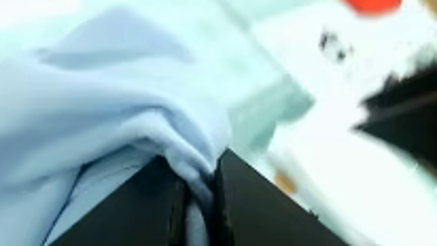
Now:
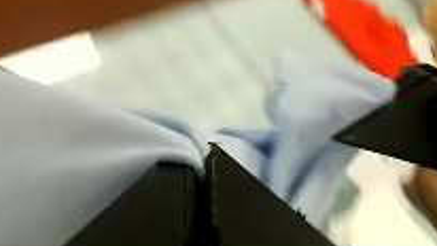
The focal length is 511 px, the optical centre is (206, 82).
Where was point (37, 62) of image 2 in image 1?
out of view
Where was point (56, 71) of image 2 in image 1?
out of view
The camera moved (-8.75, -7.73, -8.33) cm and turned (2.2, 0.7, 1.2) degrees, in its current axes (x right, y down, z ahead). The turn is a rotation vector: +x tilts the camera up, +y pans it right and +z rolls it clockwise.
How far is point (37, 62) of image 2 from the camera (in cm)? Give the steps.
In image 1: out of view, so can't triangulate
Estimated depth ≈ 70.5 cm
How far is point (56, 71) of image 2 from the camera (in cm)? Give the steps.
In image 1: out of view, so can't triangulate
Estimated depth ≈ 71.1 cm
